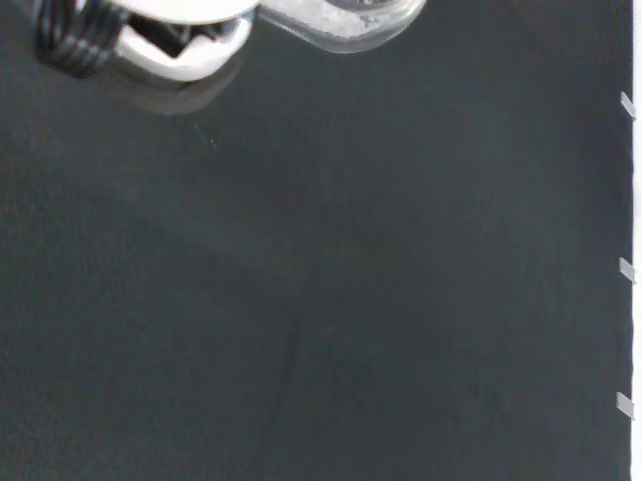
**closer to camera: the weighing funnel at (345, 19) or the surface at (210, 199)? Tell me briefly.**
The surface at (210, 199), it seems.

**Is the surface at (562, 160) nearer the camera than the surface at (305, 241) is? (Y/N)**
N

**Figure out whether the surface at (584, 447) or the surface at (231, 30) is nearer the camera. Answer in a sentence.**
The surface at (231, 30) is closer.

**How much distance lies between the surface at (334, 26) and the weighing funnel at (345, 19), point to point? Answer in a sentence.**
I get 1.2 centimeters.

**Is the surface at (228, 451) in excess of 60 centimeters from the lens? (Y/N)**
N

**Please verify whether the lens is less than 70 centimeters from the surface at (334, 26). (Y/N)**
Y

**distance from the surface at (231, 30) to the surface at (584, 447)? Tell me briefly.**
Looks like 53.0 centimeters.

